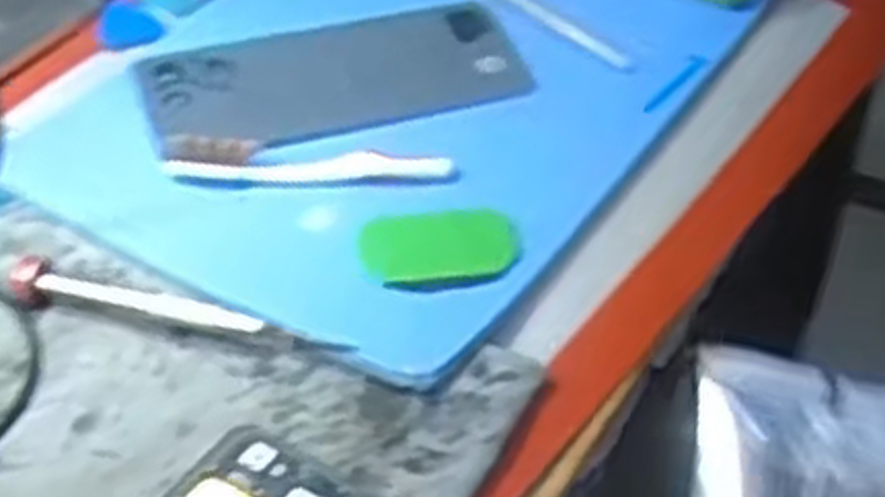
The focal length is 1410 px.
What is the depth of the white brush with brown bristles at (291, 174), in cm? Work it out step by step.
Opposite edges: (162, 163), (456, 165)
Actual span ≈ 11.1 cm
Apparent span = √((456 - 162)² + (165 - 163)²) = 294 px
Depth = focal length · actual span / apparent span = 1410 · 11.1 / 294 = 53.2 cm
